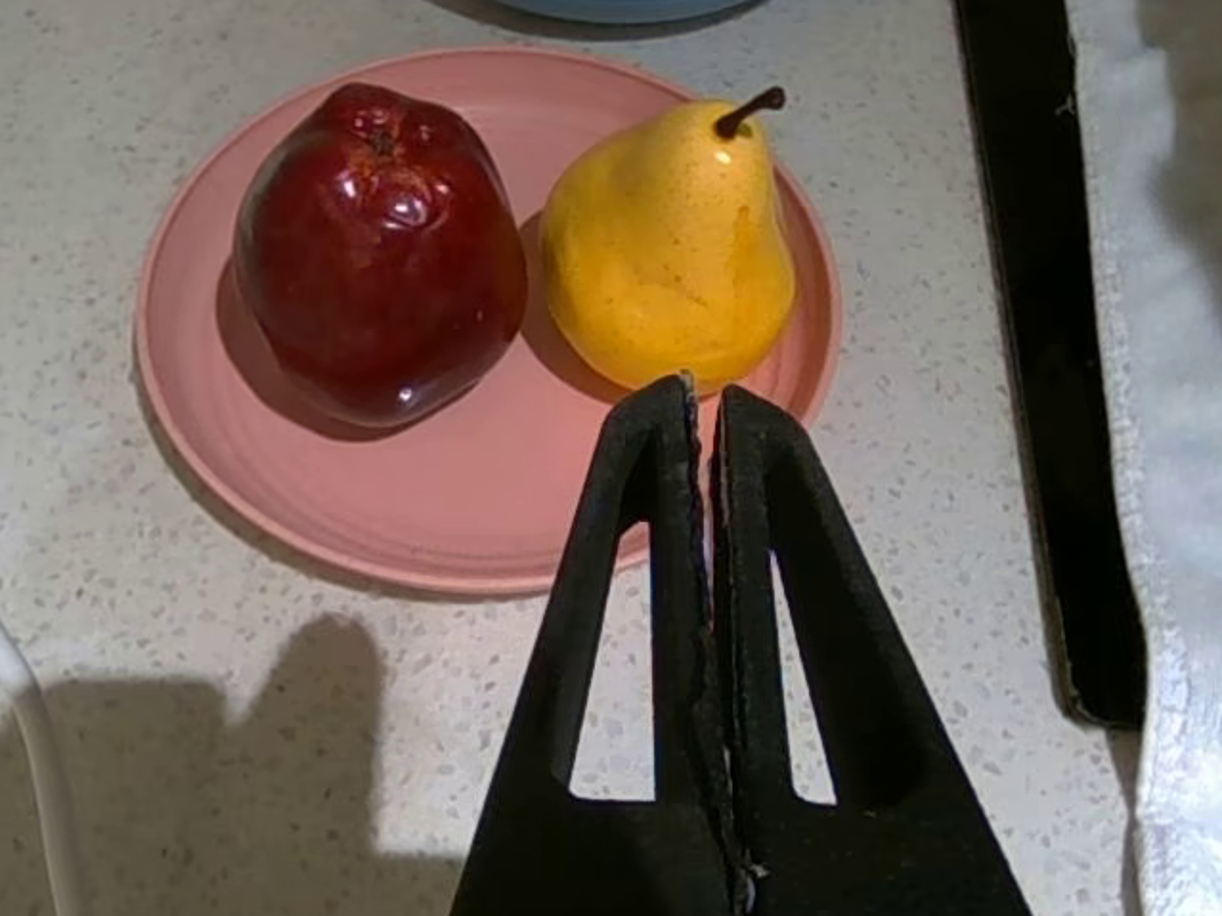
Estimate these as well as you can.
depth at the yellow pear seen at x=662, y=234	30.8 centimeters
the red apple seen at x=381, y=272 width (real)	7.4 centimeters
the pink plate seen at x=423, y=507 camera range	33.2 centimeters
